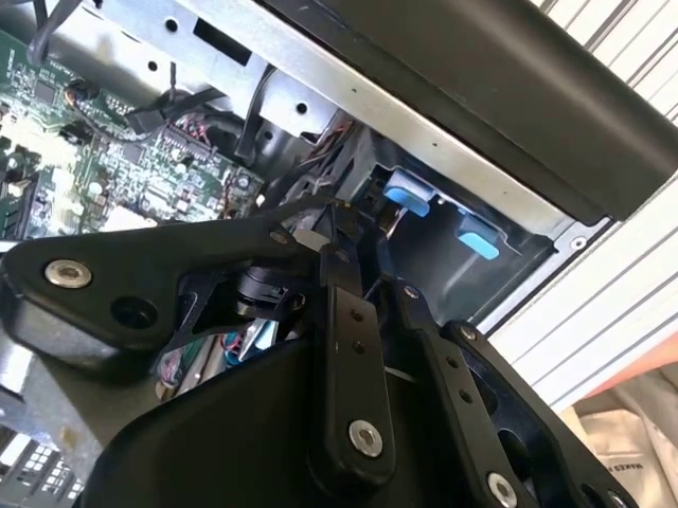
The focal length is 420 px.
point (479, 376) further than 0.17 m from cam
No.
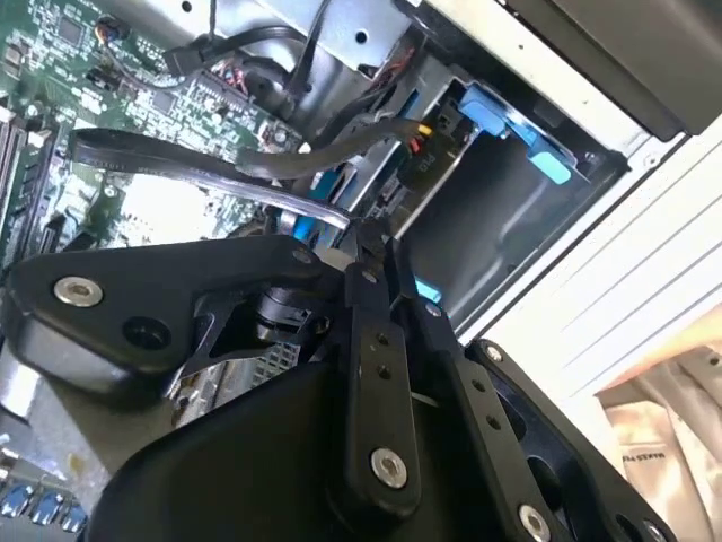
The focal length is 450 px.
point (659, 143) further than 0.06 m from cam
Yes.
